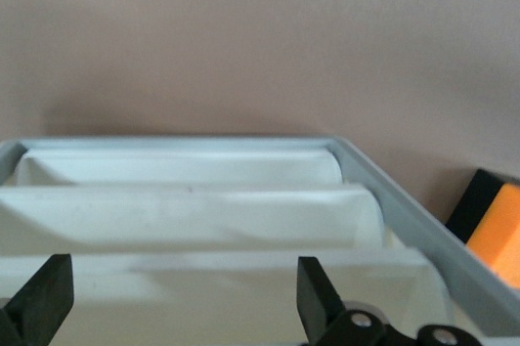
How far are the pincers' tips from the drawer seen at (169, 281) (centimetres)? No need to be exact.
2 centimetres
